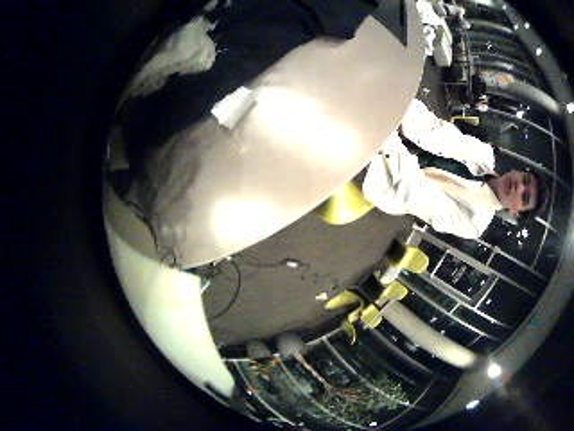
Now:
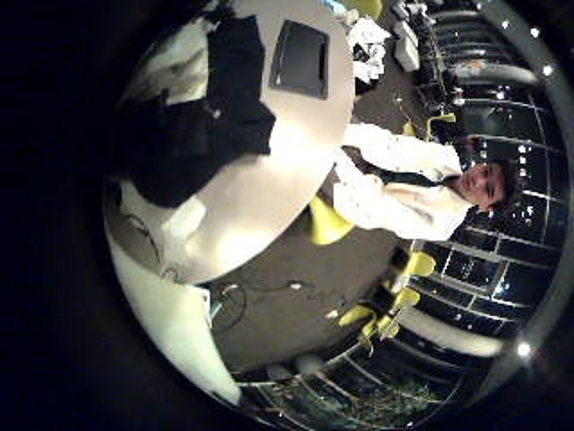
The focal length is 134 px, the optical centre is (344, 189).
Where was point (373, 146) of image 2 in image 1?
[416, 125]
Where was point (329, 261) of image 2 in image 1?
[330, 242]
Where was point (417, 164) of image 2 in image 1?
[459, 154]
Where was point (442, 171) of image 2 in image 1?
[482, 167]
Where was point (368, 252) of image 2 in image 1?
[368, 239]
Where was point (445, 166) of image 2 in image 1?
[484, 163]
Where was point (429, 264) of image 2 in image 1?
[423, 262]
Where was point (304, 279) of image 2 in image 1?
[301, 258]
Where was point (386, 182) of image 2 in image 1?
[422, 166]
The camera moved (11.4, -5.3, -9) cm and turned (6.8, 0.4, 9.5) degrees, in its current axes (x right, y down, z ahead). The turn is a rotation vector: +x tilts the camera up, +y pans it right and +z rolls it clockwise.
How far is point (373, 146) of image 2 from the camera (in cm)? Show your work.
In image 1: (416, 125)
Lens distortion: too large to triangulate
Depth ≈ 56.5 cm
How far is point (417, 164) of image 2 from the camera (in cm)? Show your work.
In image 1: (459, 154)
Lens distortion: too large to triangulate
Depth ≈ 53.9 cm
